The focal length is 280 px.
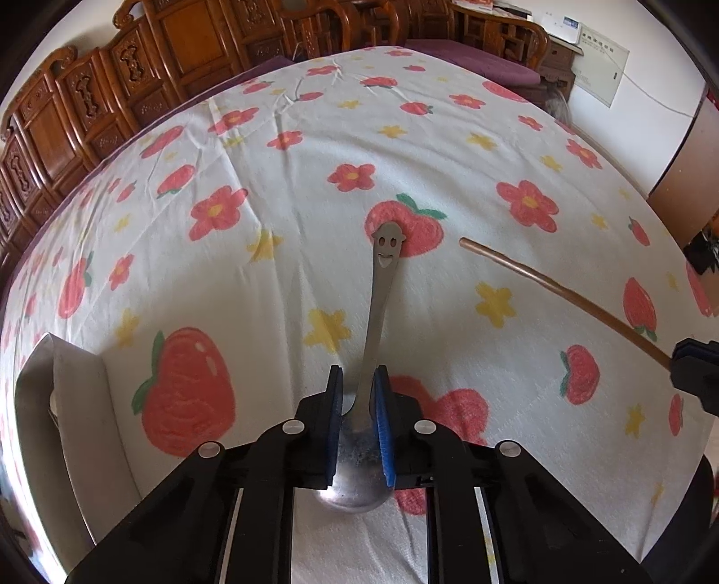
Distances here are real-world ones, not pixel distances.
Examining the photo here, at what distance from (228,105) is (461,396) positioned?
438mm

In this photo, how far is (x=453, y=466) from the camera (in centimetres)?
6.0

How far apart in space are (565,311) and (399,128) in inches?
8.06

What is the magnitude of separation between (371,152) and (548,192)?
0.150 meters

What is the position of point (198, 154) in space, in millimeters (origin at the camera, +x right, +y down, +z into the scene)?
(-175, -165, 231)

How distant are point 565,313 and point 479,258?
65 millimetres

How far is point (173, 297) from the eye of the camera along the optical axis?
15.6cm

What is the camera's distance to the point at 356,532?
0.097 meters

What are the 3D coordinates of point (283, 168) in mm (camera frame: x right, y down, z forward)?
(-61, -111, 198)

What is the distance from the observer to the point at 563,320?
13.1 cm

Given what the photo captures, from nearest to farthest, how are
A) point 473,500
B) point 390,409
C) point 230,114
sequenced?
point 473,500
point 390,409
point 230,114

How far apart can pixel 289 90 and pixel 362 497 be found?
431 millimetres

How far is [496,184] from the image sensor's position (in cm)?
17.7

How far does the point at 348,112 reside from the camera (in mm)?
234

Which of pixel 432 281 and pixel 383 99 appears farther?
pixel 383 99

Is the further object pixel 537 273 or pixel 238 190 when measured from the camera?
pixel 238 190

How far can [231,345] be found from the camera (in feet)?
0.459

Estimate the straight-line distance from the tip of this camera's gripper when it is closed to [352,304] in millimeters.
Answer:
38

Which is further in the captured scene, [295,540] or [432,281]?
[432,281]

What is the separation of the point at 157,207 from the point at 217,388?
0.641 ft

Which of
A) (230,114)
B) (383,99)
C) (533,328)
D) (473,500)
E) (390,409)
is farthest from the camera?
(230,114)

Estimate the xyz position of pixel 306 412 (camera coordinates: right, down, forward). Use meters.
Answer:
(-0.019, 0.037, 0.091)

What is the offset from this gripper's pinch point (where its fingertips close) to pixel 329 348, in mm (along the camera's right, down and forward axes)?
(-14, -13, 5)

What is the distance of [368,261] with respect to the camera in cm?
15.5

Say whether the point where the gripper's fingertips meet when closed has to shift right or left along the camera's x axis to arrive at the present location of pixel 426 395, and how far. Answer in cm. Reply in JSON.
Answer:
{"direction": "right", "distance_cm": 3.2}

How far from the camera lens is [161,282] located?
0.163 meters

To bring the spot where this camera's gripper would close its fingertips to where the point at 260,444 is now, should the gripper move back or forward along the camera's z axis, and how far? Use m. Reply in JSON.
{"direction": "back", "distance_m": 0.060}
